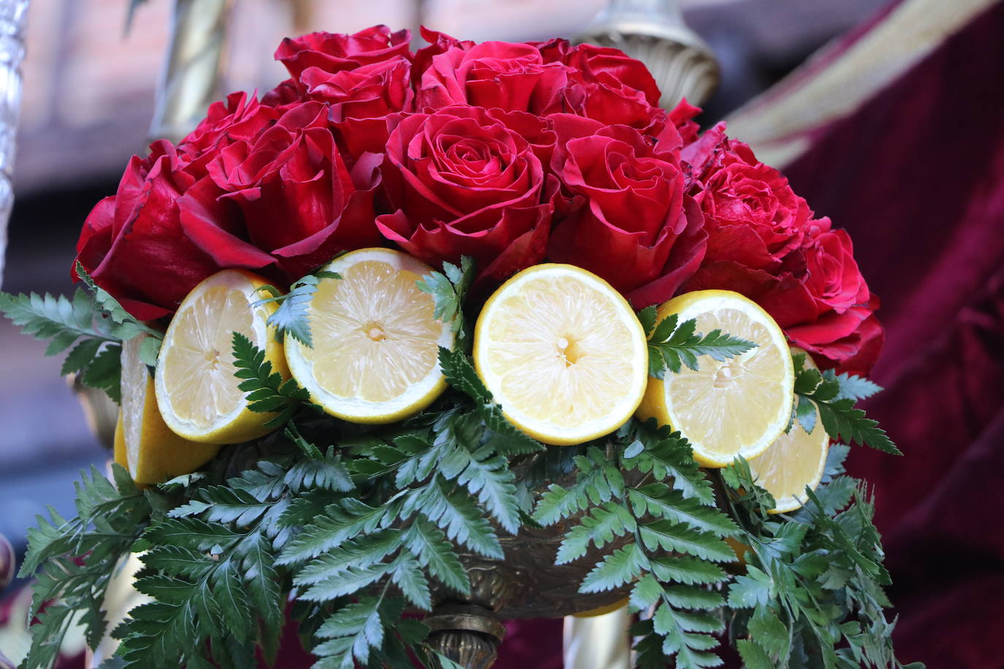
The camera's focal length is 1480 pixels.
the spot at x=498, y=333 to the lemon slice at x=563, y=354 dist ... 24mm
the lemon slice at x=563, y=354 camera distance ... 504mm
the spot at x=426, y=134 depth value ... 509mm
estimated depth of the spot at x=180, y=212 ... 514mm
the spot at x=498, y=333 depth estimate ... 496mm
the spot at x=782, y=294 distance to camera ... 545mm
